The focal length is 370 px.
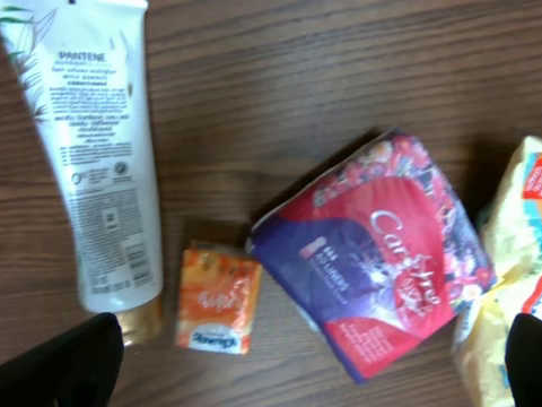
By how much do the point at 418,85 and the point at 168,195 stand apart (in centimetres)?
18.9

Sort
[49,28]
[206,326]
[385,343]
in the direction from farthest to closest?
[206,326] → [385,343] → [49,28]

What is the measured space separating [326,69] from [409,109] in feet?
0.212

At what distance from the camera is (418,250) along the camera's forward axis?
21.3cm

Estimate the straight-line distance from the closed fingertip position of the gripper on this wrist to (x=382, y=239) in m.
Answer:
0.129

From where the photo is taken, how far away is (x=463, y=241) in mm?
217

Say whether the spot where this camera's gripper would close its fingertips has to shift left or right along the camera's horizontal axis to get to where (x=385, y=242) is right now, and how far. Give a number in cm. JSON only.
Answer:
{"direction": "right", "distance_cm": 5.9}

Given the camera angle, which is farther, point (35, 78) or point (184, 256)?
point (184, 256)

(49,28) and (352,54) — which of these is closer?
(49,28)

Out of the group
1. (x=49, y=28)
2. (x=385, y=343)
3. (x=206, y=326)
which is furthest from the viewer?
(x=206, y=326)

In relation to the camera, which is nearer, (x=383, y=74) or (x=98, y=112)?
(x=98, y=112)

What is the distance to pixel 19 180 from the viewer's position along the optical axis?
25.5cm

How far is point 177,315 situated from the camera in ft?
0.855

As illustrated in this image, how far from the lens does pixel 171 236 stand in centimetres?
26.9

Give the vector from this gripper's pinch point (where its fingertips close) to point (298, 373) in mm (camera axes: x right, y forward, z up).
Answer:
(15, 210, -108)

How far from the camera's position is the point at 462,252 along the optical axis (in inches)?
8.57

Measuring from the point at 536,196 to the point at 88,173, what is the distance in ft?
0.869

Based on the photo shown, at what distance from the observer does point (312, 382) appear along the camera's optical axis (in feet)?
1.010

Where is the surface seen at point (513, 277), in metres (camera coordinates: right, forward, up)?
(0.166, 0.235, -0.051)

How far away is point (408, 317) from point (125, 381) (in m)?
0.225

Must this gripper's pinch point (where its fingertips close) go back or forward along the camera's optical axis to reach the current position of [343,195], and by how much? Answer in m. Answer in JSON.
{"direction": "forward", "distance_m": 0.114}

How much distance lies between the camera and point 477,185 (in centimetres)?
26.6

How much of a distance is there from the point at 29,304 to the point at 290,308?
0.618 ft

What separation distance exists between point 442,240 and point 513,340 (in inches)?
5.64

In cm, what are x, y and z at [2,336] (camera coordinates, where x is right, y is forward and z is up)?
(-19.3, 28.5, -9.6)

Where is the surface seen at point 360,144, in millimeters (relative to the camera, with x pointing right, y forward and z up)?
(64, 255, 42)

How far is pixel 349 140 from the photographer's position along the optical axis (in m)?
0.255
